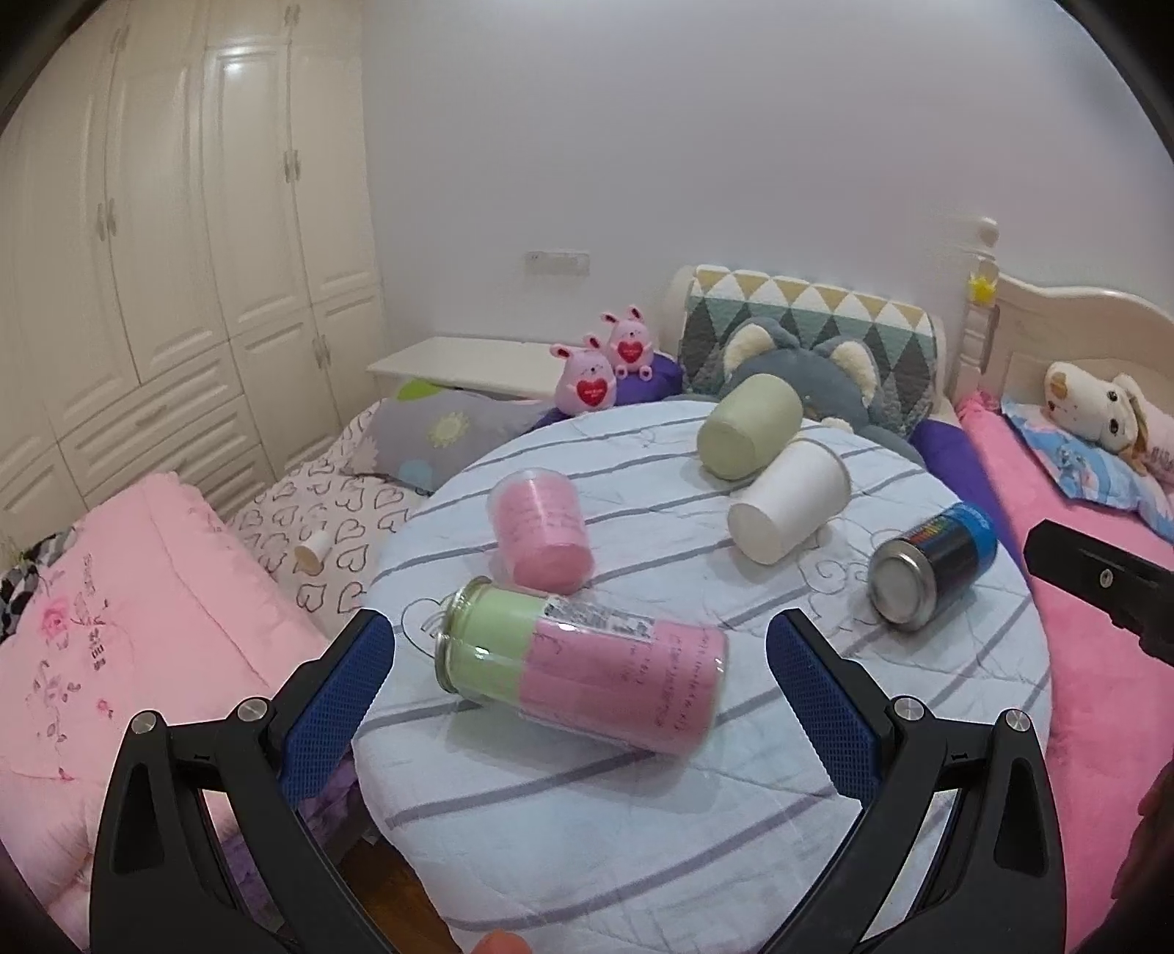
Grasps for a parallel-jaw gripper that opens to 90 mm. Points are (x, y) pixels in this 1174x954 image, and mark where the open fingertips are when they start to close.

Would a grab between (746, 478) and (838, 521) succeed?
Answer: Yes

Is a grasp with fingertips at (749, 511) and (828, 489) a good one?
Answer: No

